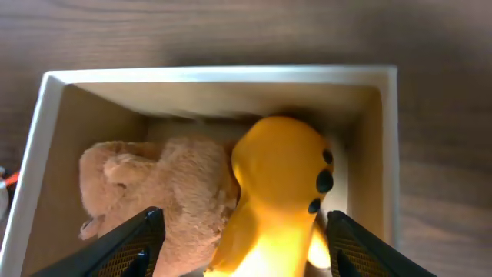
Determine if the end effector, advanced 10 centimeters along its pointing direction, would still be short of the brown plush toy at (173,177).
nope
Determine if the end effector, advanced 4 centimeters along its pointing direction, would still be short of the container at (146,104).
yep
Determine if the end effector, advanced 1 centimeter along its pointing direction, would still be short of the yellow toy at (272,238).
yep
What's the lateral misalignment of the container relative to the jaws? No need to be exact.
That's 7 centimeters to the left.
